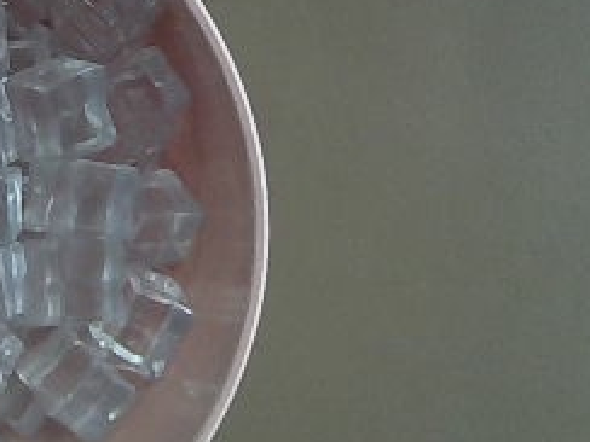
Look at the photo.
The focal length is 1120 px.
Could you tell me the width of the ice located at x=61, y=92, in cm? 2.4
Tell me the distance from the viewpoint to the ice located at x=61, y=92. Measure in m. 0.301
